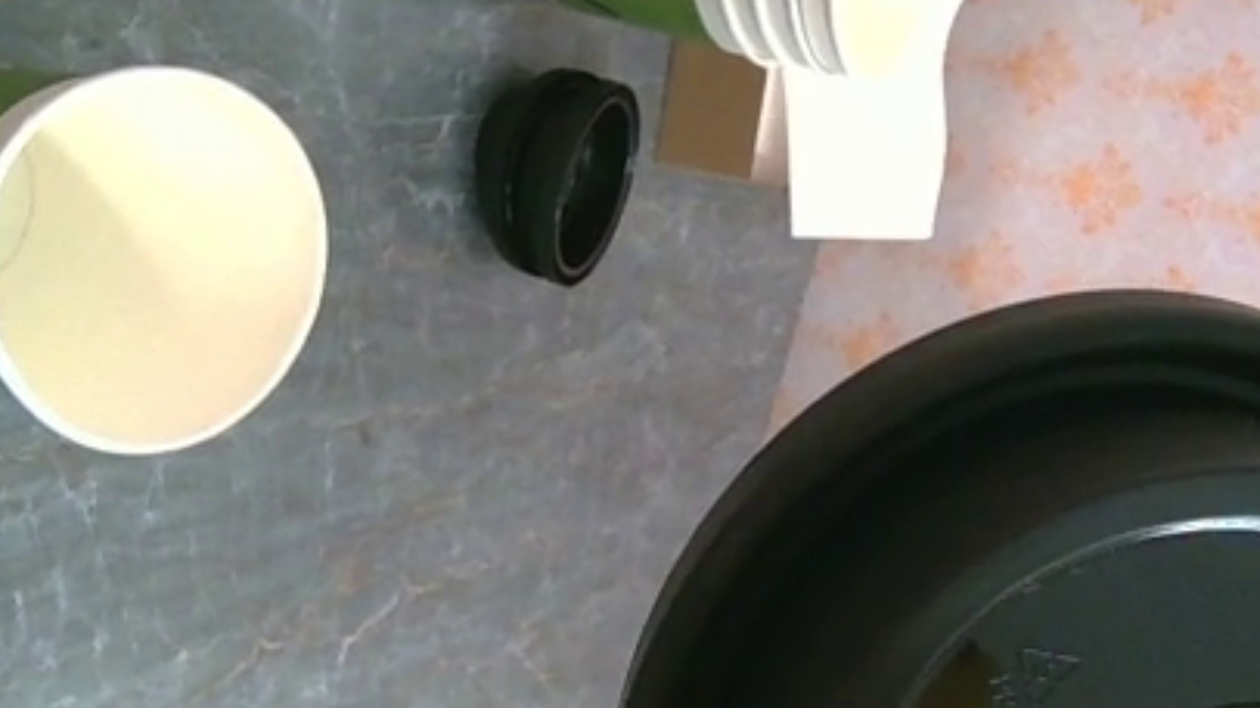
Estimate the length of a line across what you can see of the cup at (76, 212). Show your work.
True size ≈ 7.6 cm
Opposite edges: (76, 79), (76, 442)
Size in pixels = 442 - 79 = 363 px
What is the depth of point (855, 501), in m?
0.096
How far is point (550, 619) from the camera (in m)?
0.655
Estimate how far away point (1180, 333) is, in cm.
9.6
